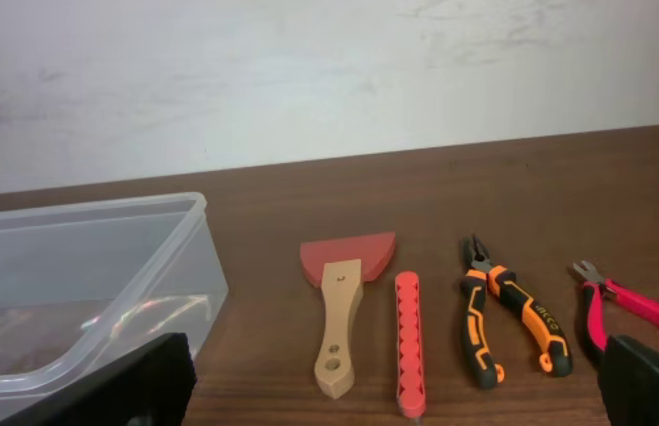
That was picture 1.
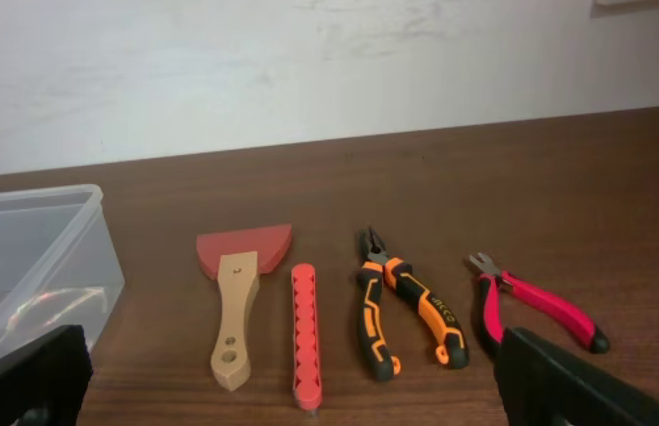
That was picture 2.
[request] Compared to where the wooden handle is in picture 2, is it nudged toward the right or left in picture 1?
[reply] right
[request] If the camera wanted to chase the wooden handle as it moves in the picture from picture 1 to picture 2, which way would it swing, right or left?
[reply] left
